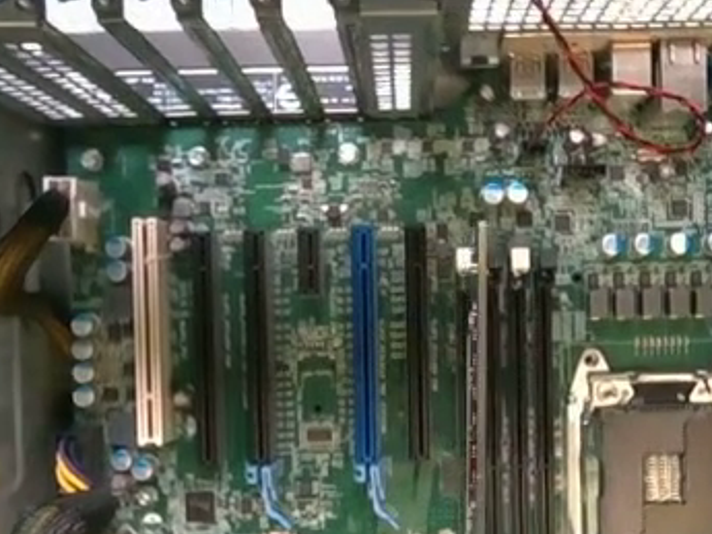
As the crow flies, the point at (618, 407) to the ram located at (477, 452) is 6 cm.
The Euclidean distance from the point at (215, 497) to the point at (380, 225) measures 13 cm.
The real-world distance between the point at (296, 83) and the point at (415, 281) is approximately 8 cm.
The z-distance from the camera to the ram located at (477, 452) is 31 cm.
